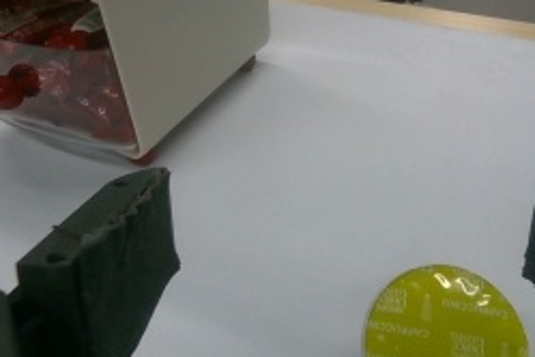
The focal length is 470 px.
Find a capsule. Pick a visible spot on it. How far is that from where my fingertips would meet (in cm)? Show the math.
Where the fingertips would meet: at (343, 186), depth ≈ 11.2 cm
Capsule: at (447, 343), depth ≈ 14.9 cm
Forward = object depth - fingertip depth = 14.9 - 11.2 = 3.7 cm
Right of the fingertips ≈ 3.6 cm
Down from the fingertips ≈ 5.2 cm
Total distance = √(forward² + right² + down²) = √(3.7² + 3.6² + 5.2²) = 7.3 cm
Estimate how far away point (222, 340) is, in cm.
18.9
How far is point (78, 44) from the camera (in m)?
0.227
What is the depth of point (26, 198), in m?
0.253
